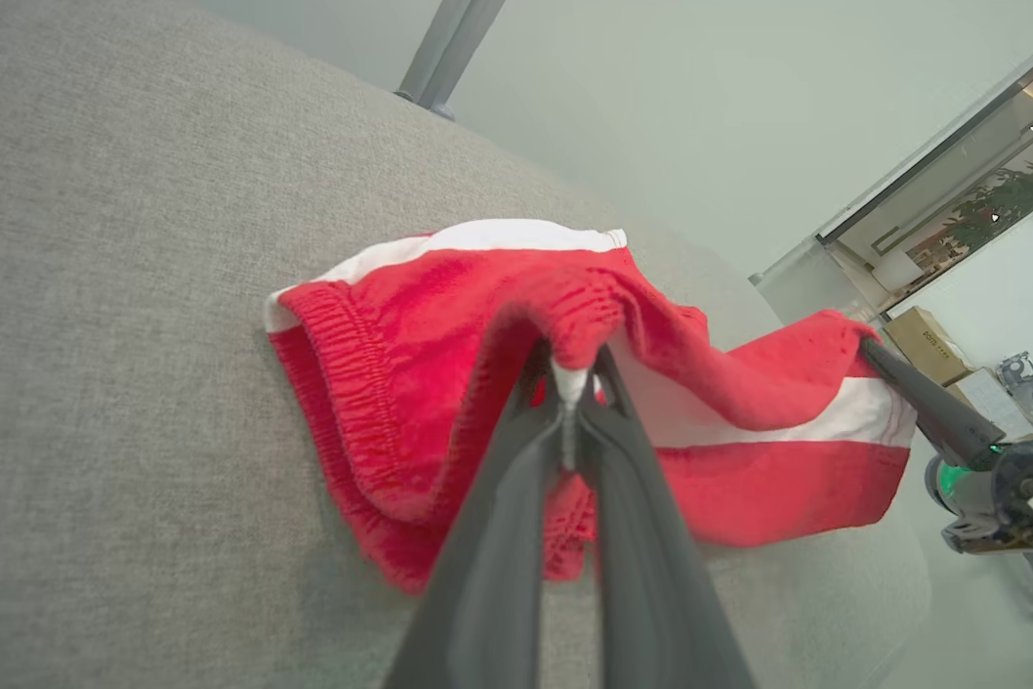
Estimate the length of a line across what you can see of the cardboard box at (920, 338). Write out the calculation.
Physical span ≈ 50.5 cm
Endpoints: (901, 314), (954, 380)
Apparent span = √((954 - 901)² + (380 - 314)²) = 85 px
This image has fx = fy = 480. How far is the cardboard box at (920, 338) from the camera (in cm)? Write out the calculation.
Depth = focal length · physical span / apparent span = 480 · 50.5 / 85 = 285.2 cm
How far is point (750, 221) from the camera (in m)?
1.026
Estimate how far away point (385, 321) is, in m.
0.186
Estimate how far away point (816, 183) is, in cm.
97.0
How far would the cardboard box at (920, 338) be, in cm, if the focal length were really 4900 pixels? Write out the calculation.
Depth = focal length · physical span / apparent span = 4900 · 50.5 / 85 = 2911.2 cm
